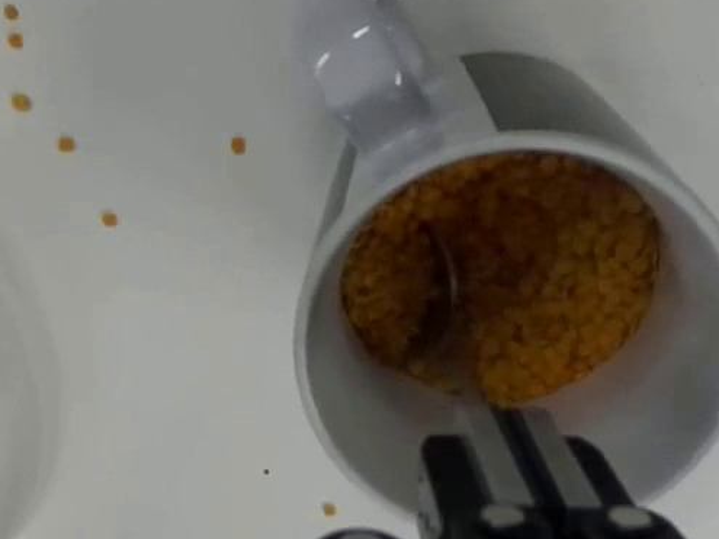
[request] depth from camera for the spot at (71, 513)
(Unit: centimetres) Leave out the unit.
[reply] 34
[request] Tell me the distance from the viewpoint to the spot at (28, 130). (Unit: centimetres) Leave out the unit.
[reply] 29
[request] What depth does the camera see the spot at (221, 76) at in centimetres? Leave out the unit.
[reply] 29
